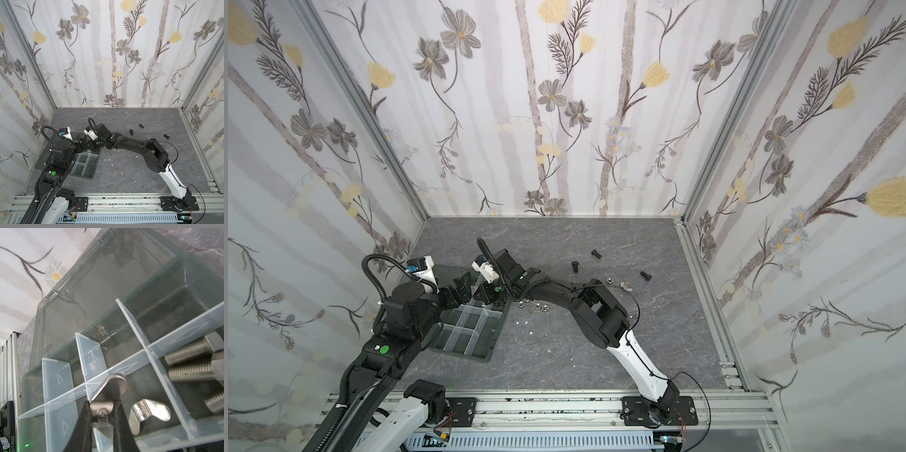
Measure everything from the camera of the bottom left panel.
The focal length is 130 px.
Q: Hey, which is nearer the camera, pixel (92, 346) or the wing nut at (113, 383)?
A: The wing nut at (113, 383).
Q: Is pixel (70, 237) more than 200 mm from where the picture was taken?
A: Yes.
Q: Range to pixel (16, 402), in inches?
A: 11.7 in.
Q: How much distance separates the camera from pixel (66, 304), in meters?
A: 0.295 m.
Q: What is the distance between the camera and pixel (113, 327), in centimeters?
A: 19.1 cm.
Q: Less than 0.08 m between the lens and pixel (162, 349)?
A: No.
